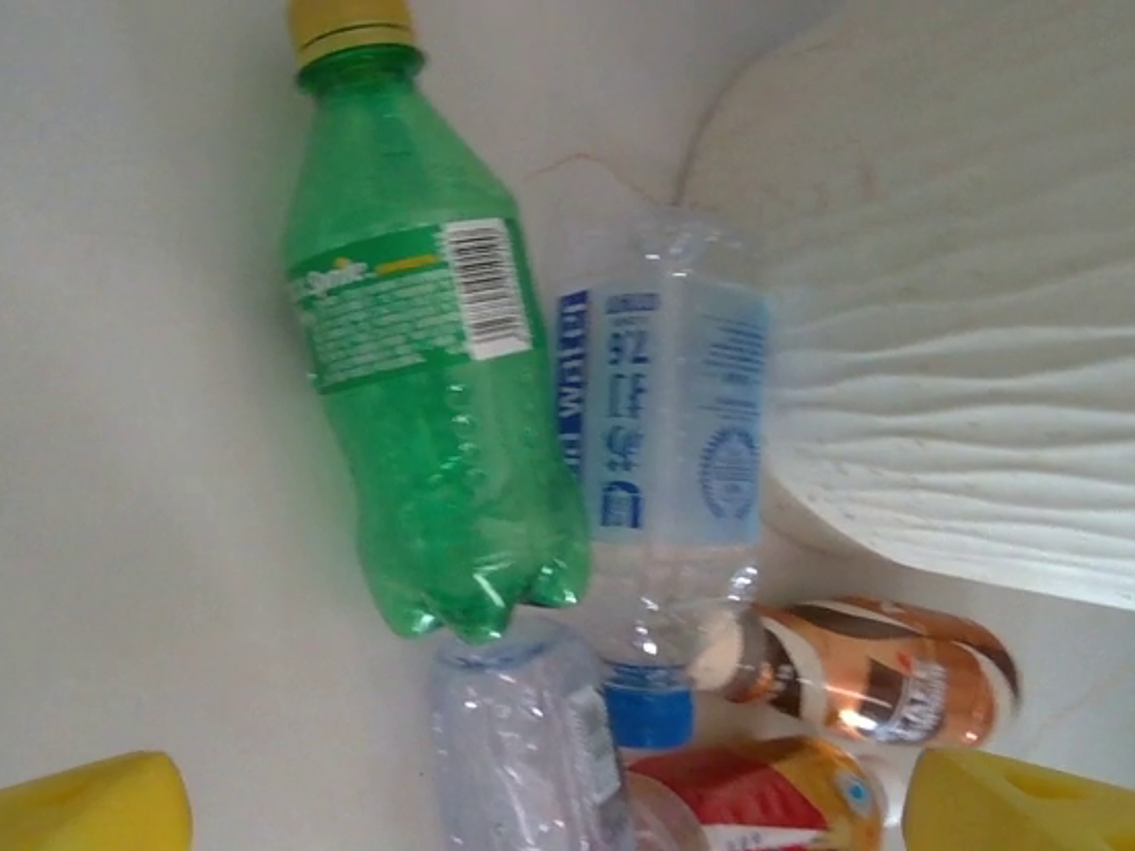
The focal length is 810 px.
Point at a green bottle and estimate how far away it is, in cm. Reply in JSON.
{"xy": [426, 391], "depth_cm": 18.4}
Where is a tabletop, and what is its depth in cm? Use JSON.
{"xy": [79, 414], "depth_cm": 19.4}
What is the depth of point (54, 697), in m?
0.193
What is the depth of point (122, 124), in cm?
19.6
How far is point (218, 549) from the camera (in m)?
0.213
